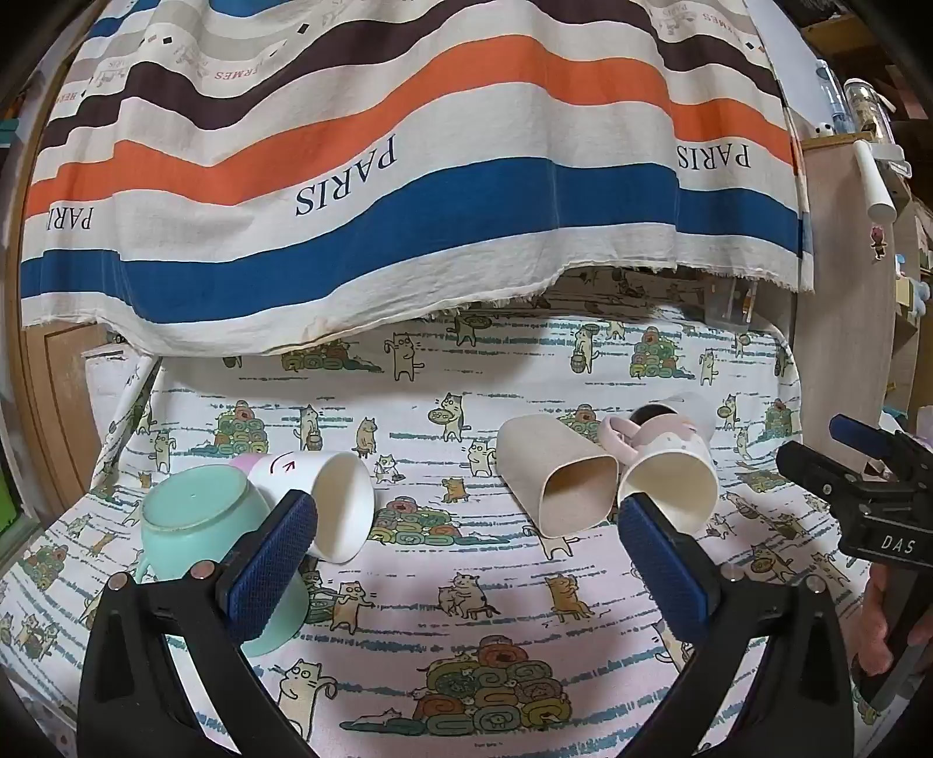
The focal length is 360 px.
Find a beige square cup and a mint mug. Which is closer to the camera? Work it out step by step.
Beige square cup: pixel (578, 493), depth ≈ 29.6 cm
Mint mug: pixel (202, 509), depth ≈ 13.4 cm
Comparison: 13.4 < 29.6
Closer to the camera: mint mug
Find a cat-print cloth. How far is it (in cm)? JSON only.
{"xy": [465, 635], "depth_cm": 17.1}
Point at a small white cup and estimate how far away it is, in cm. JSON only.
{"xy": [665, 459], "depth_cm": 23.1}
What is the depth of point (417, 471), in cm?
36.0
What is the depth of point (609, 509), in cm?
27.6
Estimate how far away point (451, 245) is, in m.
0.250
